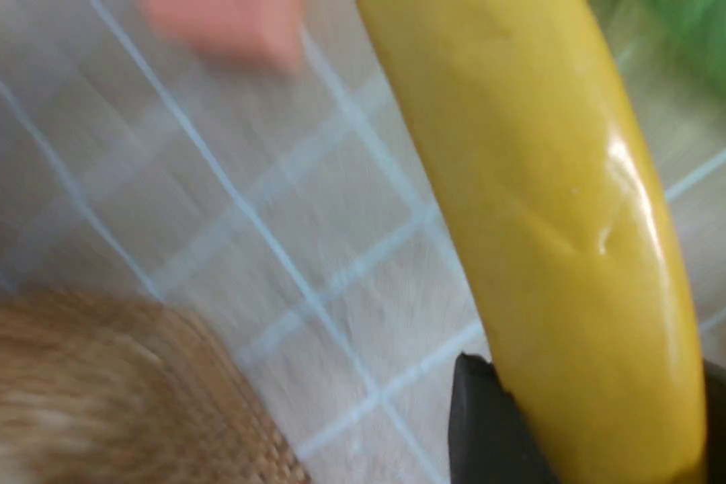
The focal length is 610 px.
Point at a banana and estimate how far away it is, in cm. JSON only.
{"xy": [554, 201], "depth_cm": 8.6}
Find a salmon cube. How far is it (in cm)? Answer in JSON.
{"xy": [225, 27], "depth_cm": 17.4}
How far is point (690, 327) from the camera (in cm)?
8.5
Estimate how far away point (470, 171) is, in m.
0.094
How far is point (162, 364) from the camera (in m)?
0.215
